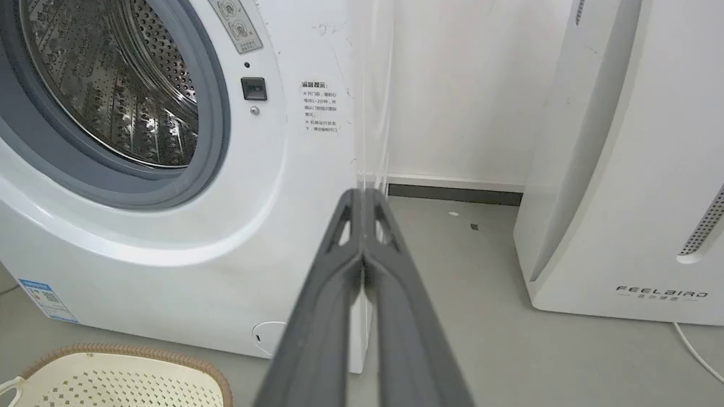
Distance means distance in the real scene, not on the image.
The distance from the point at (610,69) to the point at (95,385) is 828 mm.
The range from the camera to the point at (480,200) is 948 mm.
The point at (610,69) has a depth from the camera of 429 mm.
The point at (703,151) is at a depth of 427 mm.
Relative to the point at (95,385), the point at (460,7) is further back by 178 mm.
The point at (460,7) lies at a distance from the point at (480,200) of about 481 mm.
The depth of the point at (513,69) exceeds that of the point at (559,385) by 157 mm.
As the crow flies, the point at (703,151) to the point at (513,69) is 401 mm.
